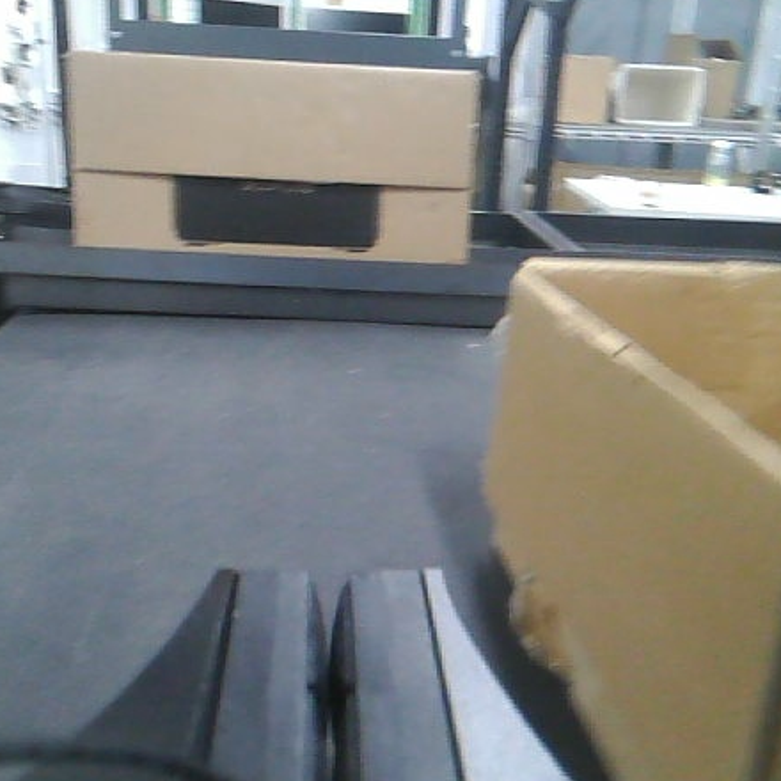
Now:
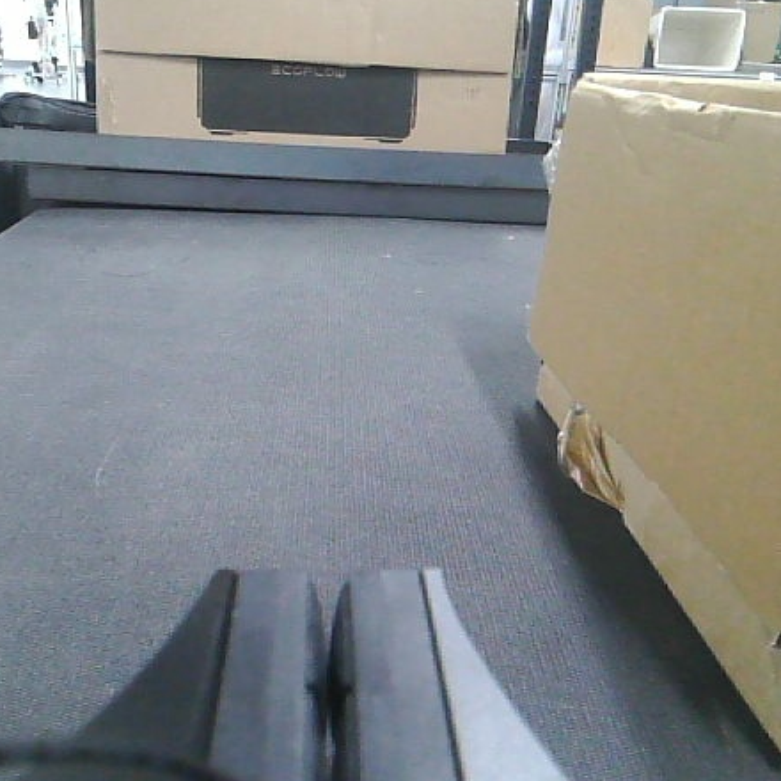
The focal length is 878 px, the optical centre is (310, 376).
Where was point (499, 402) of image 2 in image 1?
[459, 549]
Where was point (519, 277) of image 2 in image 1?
[479, 395]
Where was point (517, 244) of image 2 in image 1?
[480, 353]
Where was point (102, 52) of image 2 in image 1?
[78, 168]
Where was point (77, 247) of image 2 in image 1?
[56, 364]
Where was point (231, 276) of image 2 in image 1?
[206, 397]
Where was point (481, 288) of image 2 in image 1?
[444, 409]
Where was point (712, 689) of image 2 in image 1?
out of view
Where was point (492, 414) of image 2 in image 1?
[451, 567]
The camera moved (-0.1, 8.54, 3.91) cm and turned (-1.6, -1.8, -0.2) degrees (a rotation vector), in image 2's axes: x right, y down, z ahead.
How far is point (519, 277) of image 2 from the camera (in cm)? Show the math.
In image 1: (479, 395)
Lens distortion: small
Corrected for the turn = (479, 395) rotated by (1.6, 1.8, 0.2) degrees = (508, 371)
Shift in y = 371 − 277 = 94 px
Pixels from centre = 371 − 376 = -5 px
Depth = (focal length × move down − pixels from centre × move ahead) ÷ shift = (878 × 8.54 − (-5) × 3.91) ÷ 94 = (7498.12 − (-19.55)) ÷ 94 = 7517.67 ÷ 94 = 80.0 cm
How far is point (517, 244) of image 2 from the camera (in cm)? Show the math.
In image 1: (480, 353)
Lens distortion: small
Corrected for the turn = (480, 353) rotated by (1.6, 1.8, 0.2) degrees = (509, 329)
Shift in y = 329 − 244 = 85 px
Pixels from centre = 329 − 376 = -47 px
Depth = (focal length × move down − pixels from centre × move ahead) ÷ shift = (878 × 8.54 − (-47) × 3.91) ÷ 85 = (7498.12 − (-183.77)) ÷ 85 = 7681.89 ÷ 85 = 90.4 cm
